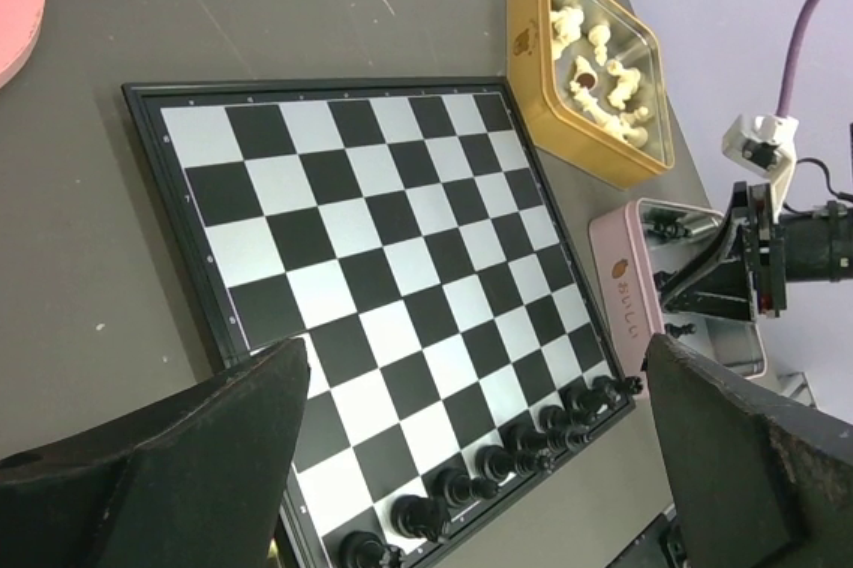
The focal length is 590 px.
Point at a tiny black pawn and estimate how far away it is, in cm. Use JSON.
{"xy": [495, 463], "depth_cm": 38.3}
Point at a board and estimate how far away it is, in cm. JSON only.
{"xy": [371, 222], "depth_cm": 38.7}
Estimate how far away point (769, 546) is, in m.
0.085
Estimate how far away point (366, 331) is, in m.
0.362
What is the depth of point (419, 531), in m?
0.327
